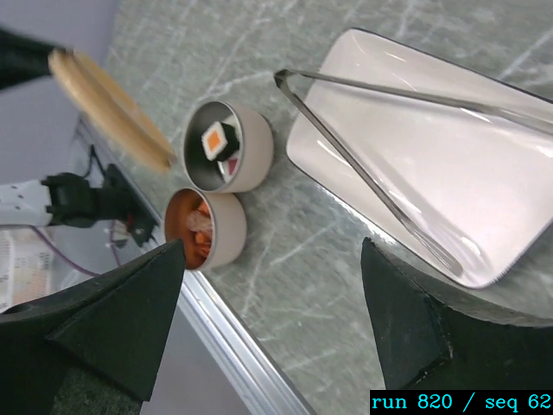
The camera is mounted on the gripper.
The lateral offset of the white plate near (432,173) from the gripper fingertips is 14 cm right.
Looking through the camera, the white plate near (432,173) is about 31 cm away.
